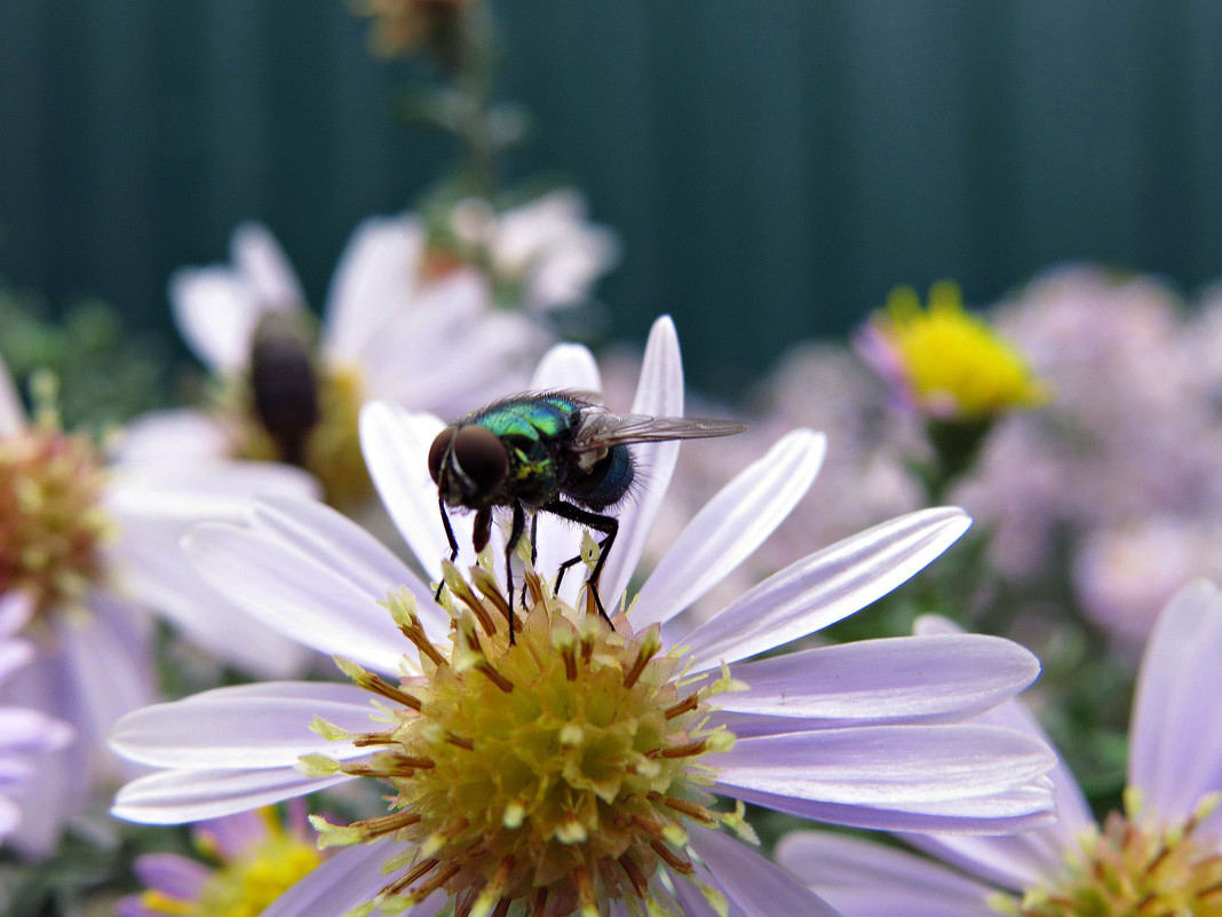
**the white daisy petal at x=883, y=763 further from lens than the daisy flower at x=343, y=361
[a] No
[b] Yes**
a

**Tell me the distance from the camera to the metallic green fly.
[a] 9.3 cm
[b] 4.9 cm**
b

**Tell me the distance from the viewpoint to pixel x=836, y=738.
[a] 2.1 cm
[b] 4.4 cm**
b

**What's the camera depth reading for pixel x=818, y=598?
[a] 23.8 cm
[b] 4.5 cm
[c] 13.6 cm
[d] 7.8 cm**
b

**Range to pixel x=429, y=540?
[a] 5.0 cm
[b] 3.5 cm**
a

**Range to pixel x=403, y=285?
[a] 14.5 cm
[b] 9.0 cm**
b

